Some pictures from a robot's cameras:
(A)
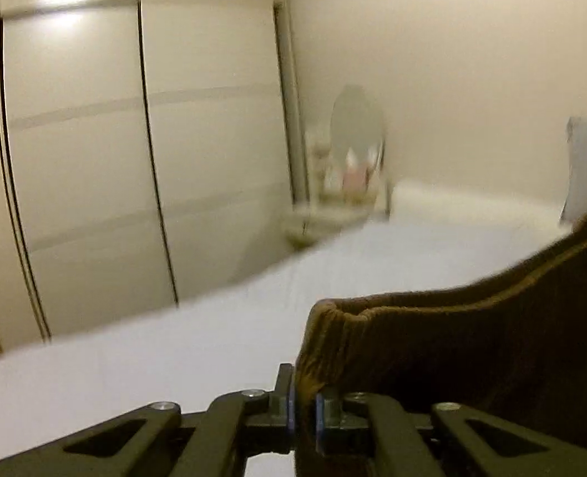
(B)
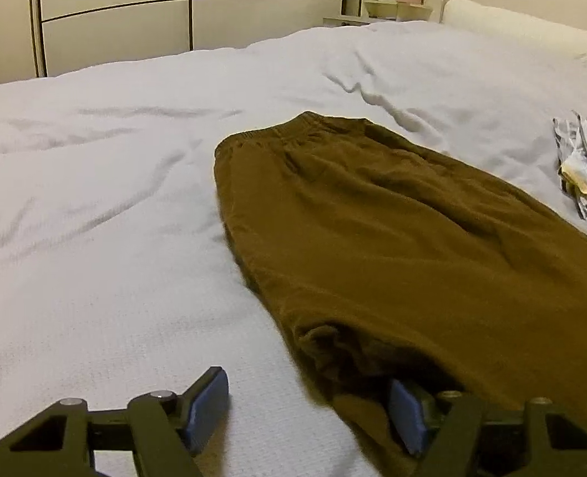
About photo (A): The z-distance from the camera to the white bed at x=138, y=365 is 0.98 metres.
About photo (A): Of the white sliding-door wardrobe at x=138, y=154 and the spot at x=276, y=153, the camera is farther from the spot at x=276, y=153.
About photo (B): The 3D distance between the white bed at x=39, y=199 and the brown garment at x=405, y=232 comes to 0.34 metres.
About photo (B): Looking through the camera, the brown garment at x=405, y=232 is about 0.25 metres away.
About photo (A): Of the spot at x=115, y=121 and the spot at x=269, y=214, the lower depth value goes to the spot at x=115, y=121.
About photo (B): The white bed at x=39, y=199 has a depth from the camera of 0.35 metres.
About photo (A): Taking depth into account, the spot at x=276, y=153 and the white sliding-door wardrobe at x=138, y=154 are 0.89 metres apart.
